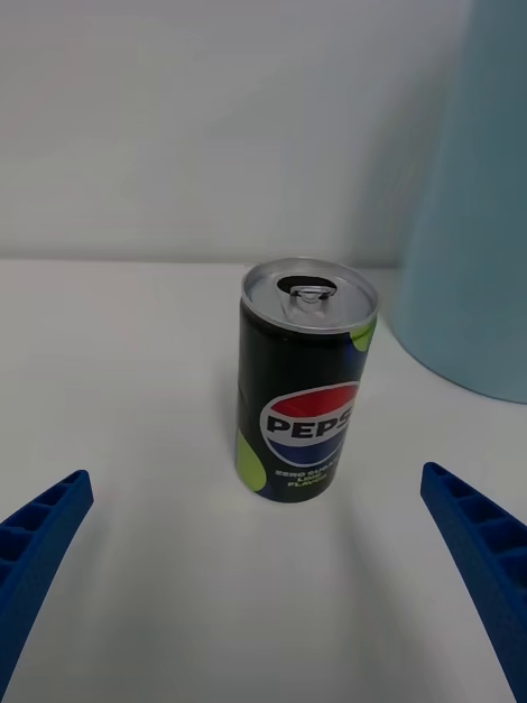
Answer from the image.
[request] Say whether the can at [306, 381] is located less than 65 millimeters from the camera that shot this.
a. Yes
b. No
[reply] b
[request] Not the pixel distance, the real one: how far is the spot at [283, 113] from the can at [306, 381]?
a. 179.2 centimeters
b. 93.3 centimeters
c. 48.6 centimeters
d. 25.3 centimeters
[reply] d
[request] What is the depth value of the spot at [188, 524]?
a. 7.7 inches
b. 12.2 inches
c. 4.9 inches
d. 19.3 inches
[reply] a
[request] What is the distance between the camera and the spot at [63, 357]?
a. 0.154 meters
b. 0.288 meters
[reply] b
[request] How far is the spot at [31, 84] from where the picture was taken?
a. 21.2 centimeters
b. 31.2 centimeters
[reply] b
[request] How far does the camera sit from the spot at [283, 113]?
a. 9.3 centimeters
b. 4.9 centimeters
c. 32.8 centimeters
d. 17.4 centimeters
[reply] c
